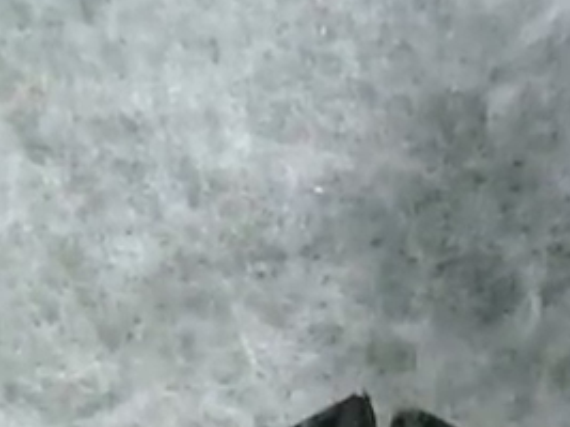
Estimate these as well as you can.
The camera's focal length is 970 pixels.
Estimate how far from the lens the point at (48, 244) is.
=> Seen from the camera, the point at (48, 244) lies at a depth of 131 millimetres.
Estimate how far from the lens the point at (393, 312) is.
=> Seen from the camera, the point at (393, 312) lies at a depth of 124 millimetres.
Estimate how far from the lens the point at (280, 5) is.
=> Seen from the camera, the point at (280, 5) lies at a depth of 121 millimetres.
